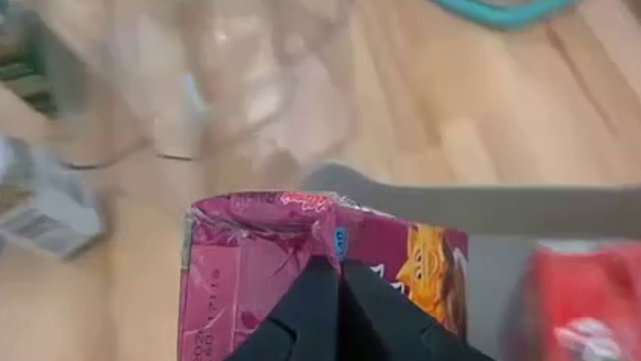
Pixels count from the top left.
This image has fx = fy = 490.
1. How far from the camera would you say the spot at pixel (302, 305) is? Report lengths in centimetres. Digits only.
7.9
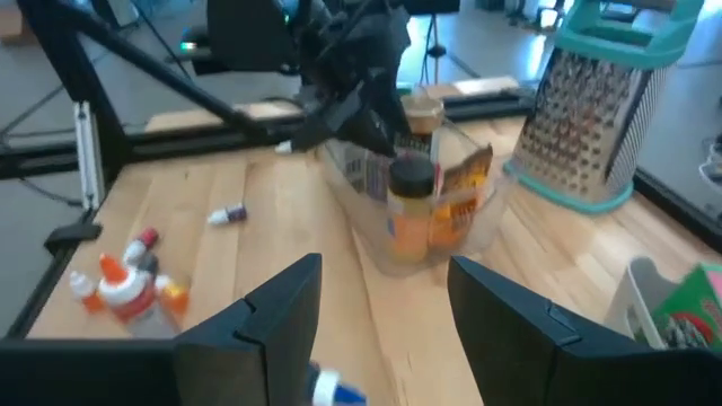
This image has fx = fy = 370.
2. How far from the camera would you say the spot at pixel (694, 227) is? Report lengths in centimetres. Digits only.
42.3
